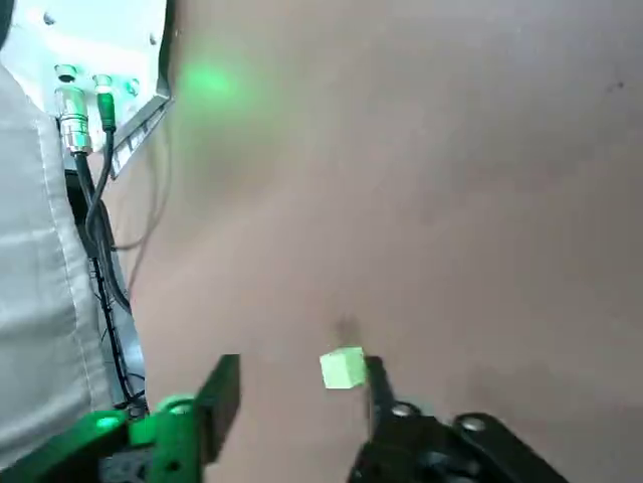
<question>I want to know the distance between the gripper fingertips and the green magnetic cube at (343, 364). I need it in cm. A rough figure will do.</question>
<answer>7 centimeters</answer>
